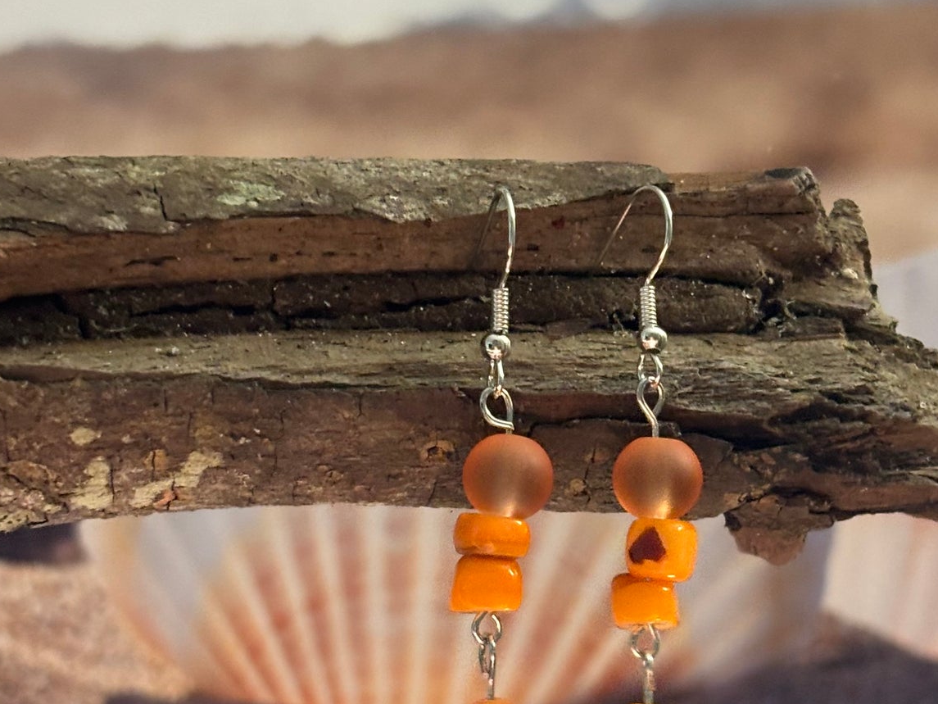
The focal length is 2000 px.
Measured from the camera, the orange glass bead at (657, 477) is 22.0 cm away.
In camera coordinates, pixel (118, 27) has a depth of 32.6 cm.
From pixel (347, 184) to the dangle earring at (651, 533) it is 5.2 cm.
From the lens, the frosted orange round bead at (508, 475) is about 21.9 cm away.
